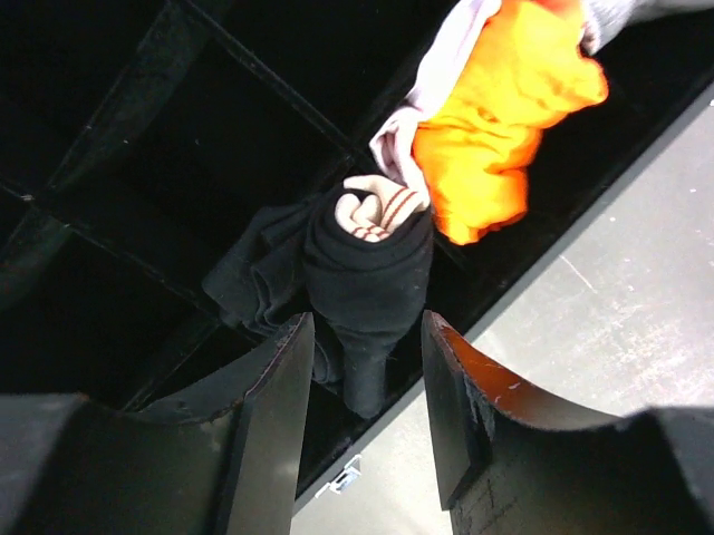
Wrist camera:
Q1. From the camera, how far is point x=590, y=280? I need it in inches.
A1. 10

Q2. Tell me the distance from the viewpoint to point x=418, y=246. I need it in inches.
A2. 6

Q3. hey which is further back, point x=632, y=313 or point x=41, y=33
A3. point x=632, y=313

